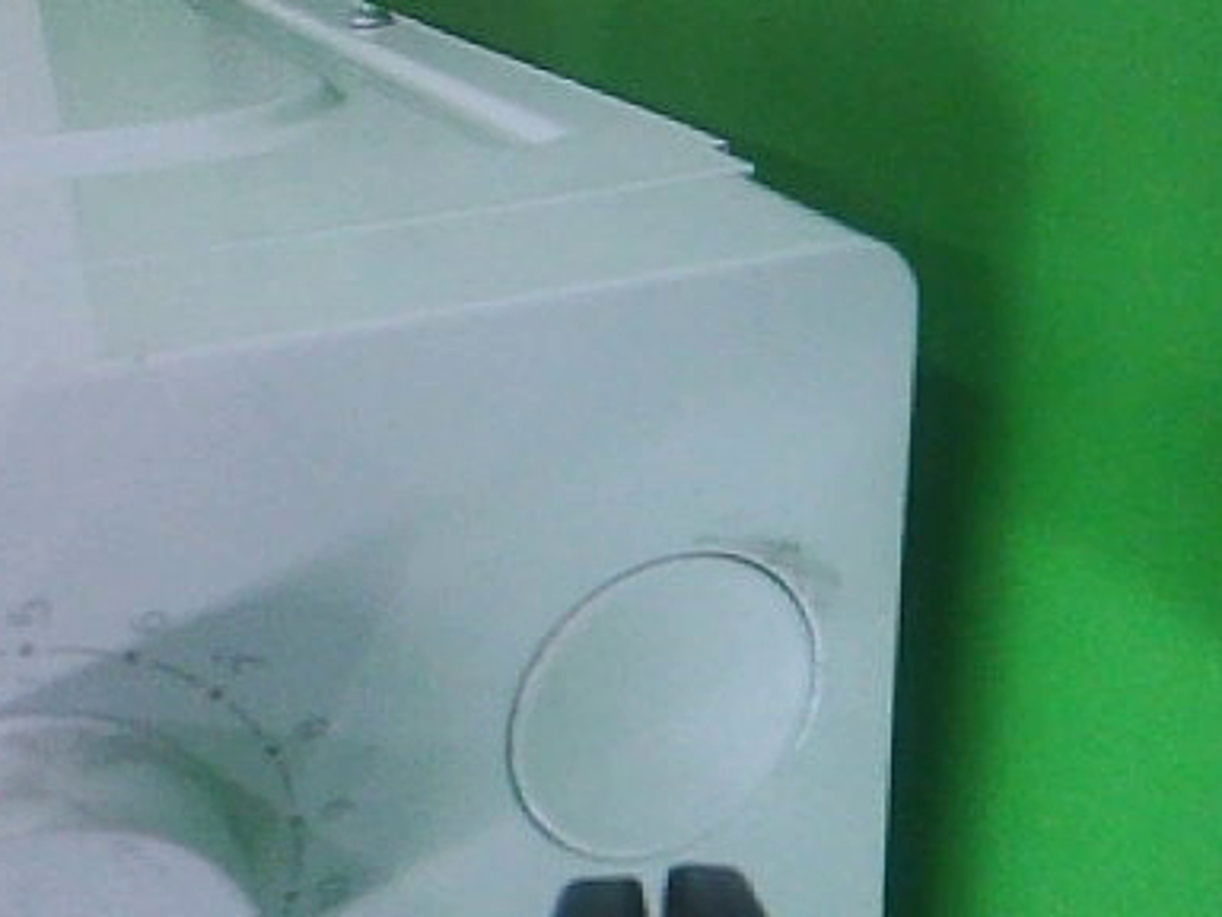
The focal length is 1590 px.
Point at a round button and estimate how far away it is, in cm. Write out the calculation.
Pixel: (669, 686)
Opposite edges: (540, 824), (781, 583)
Apparent size = √((781 - 540)² + (824 - 583)²) = 341 px
Real size ≈ 3.4 cm
Depth = focal length · real size / apparent size = 1590 · 3.4 / 341 = 15.9 cm
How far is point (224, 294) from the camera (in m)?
0.14
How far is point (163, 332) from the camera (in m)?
0.13
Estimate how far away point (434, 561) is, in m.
0.14
